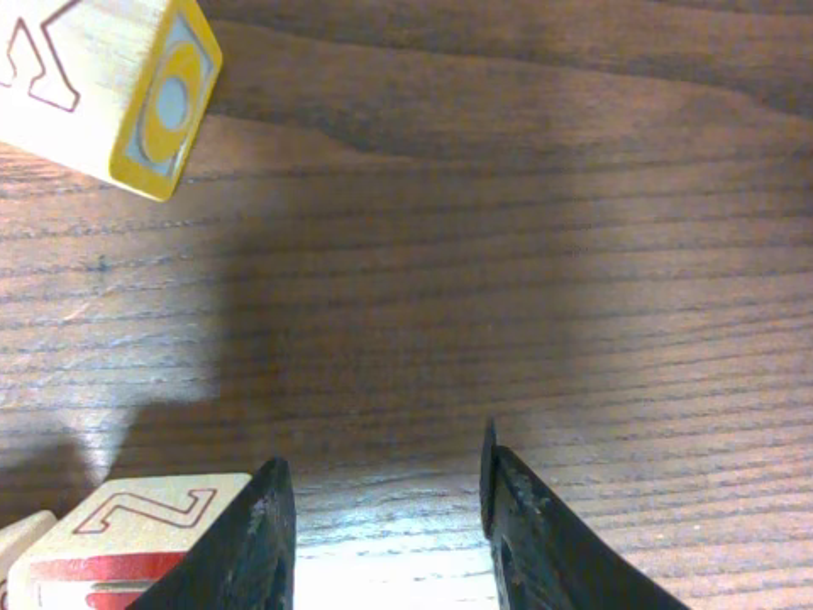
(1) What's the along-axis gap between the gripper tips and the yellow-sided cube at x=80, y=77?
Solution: 0.7 centimeters
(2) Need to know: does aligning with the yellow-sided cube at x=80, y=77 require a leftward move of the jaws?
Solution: yes
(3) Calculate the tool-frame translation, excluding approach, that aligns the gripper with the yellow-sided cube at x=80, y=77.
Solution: left 4.0 centimeters, then up 6.8 centimeters
